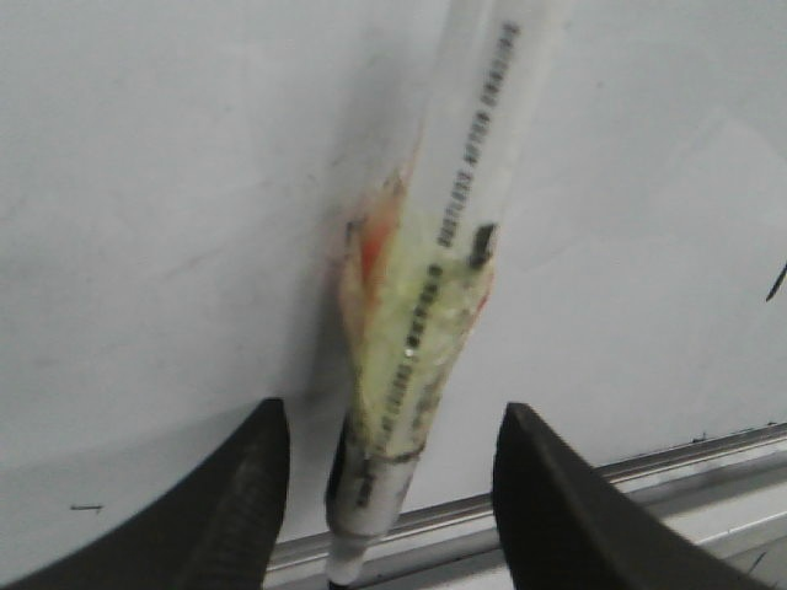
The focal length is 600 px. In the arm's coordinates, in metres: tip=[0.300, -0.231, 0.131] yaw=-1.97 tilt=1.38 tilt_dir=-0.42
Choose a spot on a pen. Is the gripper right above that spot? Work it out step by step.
Pen: pixel (455, 246)
Where the gripper would land: (355, 587)
Error right in the image ≈ -0.001 m
Error up in the image ≈ -0.011 m, after correcting for the viewing angle (in raw pixels, the point is above the landing spot)
Image right, in the arm's axes = (cos(yaw), sin(yaw)) = (cos(-1.97), sin(-1.97)) = (-0.389, -0.921)
Image up, in the arm's axes = (-sin(yaw), cos(yaw)) = (0.921, -0.389)
Move = error right × image right + error up × image up = -0.001 × (-0.389, -0.921) + (-0.011) × (0.921, -0.389) = (-0.010, 0.005) m
Goal = tip + move = (0.300, -0.231) + (-0.010, 0.005) = (0.290, -0.226) m
Distance to move = √((-0.010)² + 0.005²) = 0.011 m
Lined up (within 0.02 m)? 0.011 < 0.02, so yes
